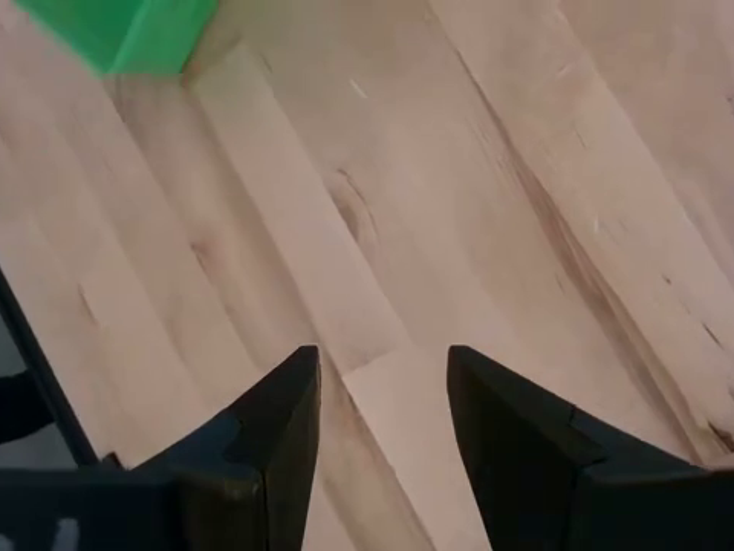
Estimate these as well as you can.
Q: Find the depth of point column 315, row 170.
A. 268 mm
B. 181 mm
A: A
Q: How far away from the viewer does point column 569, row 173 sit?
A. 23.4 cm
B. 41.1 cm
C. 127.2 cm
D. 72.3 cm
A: A
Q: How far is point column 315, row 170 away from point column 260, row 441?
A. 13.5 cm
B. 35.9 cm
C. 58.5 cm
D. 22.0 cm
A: D
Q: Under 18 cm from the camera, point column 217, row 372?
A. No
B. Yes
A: A
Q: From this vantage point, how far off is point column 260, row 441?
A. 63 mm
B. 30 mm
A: A
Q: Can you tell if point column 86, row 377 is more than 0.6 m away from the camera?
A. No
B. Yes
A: A
